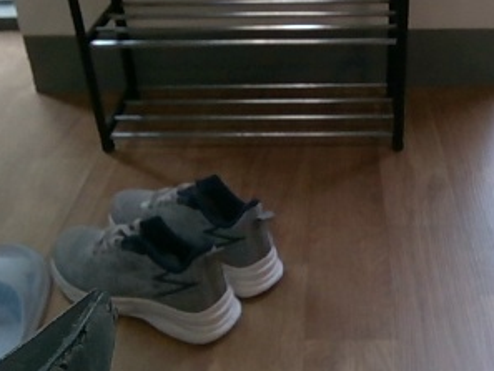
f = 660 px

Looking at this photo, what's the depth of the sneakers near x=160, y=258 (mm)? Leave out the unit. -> 744
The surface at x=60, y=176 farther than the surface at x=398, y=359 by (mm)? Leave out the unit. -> 363
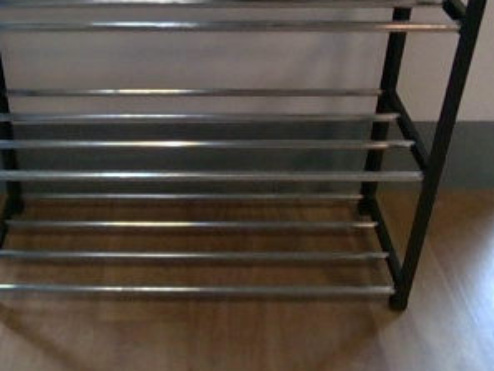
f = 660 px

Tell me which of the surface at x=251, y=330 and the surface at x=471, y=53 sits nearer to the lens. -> surface at x=471, y=53
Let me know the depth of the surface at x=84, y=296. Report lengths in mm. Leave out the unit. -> 770
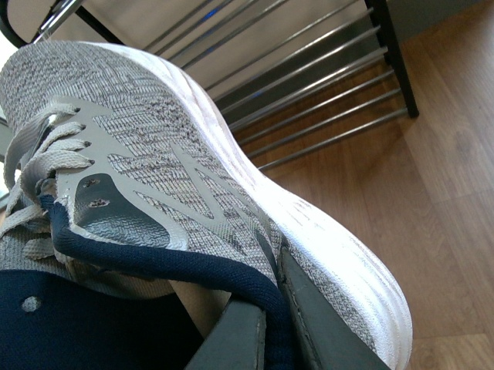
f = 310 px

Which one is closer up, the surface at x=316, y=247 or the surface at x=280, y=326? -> surface at x=280, y=326
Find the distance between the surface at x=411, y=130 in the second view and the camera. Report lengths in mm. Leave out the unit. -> 755
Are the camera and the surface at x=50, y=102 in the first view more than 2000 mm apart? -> No.
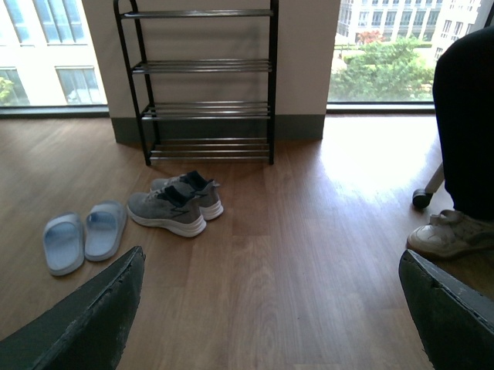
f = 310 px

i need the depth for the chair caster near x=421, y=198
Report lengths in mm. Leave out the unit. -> 980
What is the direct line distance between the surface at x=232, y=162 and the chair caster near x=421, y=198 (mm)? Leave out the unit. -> 683
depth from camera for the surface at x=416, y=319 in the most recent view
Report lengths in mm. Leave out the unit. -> 90
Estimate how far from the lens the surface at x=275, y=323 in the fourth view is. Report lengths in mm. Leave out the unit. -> 650
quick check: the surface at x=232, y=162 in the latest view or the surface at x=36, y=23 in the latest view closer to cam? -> surface at x=232, y=162 in the latest view
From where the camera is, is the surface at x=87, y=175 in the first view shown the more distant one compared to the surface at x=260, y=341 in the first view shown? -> Yes.
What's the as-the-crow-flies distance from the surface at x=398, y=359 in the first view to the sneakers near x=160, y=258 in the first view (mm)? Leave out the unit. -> 287
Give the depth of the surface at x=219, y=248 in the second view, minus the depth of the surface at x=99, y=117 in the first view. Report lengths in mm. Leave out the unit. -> -280
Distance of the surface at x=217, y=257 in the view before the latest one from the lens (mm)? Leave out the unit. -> 73
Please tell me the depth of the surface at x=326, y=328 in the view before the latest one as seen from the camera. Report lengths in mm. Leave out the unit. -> 65
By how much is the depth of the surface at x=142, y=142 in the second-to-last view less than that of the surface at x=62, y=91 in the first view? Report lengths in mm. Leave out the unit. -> 1246
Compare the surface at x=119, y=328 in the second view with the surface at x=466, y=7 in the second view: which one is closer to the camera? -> surface at x=466, y=7 in the second view
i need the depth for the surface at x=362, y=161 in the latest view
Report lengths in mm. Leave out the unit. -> 1252
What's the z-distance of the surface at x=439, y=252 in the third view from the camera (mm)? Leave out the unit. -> 473
